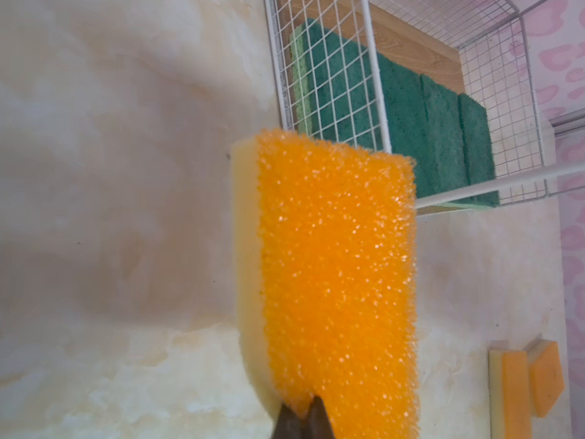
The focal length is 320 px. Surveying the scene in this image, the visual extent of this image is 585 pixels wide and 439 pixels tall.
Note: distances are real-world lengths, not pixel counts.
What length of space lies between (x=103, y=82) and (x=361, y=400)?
0.18 meters

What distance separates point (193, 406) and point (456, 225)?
1.109 ft

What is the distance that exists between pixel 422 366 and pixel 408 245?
0.23m

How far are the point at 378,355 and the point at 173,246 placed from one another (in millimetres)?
121

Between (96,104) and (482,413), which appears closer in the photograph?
(96,104)

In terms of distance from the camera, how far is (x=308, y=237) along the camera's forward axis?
0.09m

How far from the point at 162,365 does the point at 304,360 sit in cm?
11.0

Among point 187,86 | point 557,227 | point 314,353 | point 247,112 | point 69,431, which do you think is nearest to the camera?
point 314,353

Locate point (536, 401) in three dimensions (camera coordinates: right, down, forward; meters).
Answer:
(0.335, 0.234, 0.416)

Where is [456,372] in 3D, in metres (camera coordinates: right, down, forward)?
(0.180, 0.157, 0.335)

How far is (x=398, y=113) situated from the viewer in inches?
10.54

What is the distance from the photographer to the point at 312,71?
8.33 inches

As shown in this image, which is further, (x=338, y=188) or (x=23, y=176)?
(x=23, y=176)

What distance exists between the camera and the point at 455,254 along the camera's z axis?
36.7cm

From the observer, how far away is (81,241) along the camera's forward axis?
0.15 m

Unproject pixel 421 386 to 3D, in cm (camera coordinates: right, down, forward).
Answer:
(12.3, 15.0, 29.3)

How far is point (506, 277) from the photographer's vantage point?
449mm

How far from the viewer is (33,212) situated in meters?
0.14

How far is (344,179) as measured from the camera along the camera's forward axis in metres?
0.10

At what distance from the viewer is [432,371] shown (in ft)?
1.01

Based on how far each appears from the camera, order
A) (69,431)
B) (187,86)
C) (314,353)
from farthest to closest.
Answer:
1. (187,86)
2. (69,431)
3. (314,353)

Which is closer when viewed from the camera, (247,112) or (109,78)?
(109,78)

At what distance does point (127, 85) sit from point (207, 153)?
52 mm
